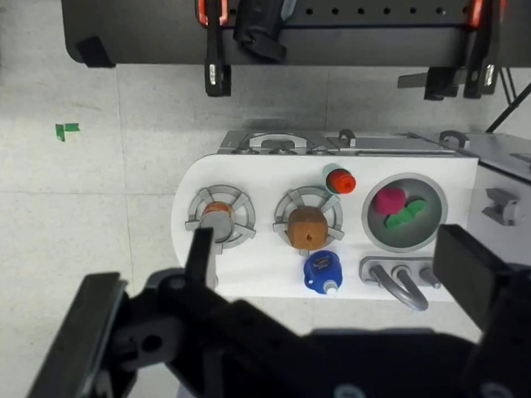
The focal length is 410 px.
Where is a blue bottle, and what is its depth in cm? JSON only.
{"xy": [323, 270], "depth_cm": 76.1}
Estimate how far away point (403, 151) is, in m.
0.844
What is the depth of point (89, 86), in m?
1.191
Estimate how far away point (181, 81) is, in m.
1.182
